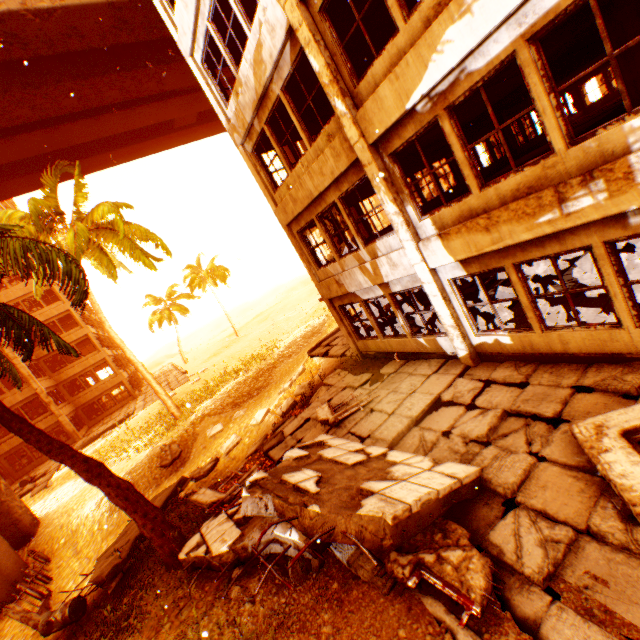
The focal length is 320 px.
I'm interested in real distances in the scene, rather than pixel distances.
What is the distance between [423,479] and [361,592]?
5.30 feet

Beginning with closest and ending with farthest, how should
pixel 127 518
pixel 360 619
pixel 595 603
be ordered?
1. pixel 595 603
2. pixel 360 619
3. pixel 127 518

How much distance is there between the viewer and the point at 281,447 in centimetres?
952

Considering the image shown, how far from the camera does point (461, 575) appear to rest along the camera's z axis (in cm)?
363

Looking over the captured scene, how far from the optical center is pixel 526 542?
380 cm

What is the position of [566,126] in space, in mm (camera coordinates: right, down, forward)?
(3454, -2712, 4484)

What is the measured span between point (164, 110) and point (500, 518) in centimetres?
2474

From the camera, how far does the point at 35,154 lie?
17.2 m

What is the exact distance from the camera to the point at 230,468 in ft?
40.1

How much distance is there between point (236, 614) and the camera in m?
4.50

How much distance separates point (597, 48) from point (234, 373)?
25741mm

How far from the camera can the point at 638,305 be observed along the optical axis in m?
6.27

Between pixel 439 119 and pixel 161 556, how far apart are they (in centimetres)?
1074

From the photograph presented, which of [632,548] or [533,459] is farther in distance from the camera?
[533,459]

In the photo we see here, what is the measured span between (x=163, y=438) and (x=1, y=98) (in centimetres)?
1683

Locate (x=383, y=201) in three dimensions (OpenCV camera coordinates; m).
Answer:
(1.45, -2.70, 7.30)

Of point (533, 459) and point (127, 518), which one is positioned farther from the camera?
point (127, 518)

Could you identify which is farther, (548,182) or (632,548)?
(548,182)

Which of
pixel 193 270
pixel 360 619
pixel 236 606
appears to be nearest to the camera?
pixel 360 619

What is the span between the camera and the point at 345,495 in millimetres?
4375

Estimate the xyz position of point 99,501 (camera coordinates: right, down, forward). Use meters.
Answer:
(-10.24, 8.43, 14.87)

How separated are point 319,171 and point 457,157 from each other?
12.6 feet

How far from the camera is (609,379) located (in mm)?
5316
